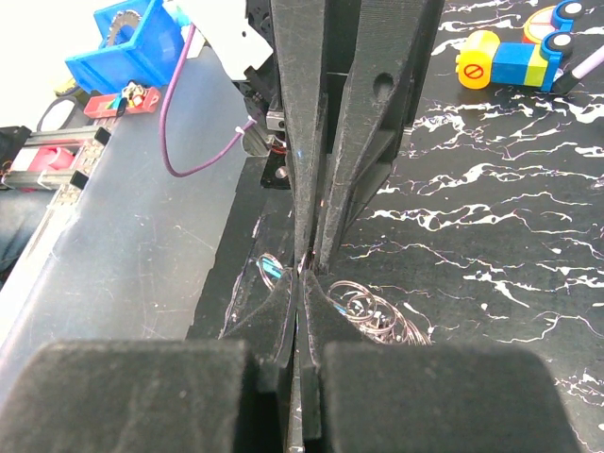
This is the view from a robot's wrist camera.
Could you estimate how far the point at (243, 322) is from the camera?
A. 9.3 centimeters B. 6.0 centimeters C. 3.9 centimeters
A.
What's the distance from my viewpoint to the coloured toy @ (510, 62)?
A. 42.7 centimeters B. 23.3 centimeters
A.
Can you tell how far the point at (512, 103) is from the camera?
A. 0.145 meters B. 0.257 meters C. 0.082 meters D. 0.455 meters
D.
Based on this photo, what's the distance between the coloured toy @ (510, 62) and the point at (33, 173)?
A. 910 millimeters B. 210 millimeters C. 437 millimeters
A.
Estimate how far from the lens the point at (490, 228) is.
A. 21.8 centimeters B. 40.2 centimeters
B.
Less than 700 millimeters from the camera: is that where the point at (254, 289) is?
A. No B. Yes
B.
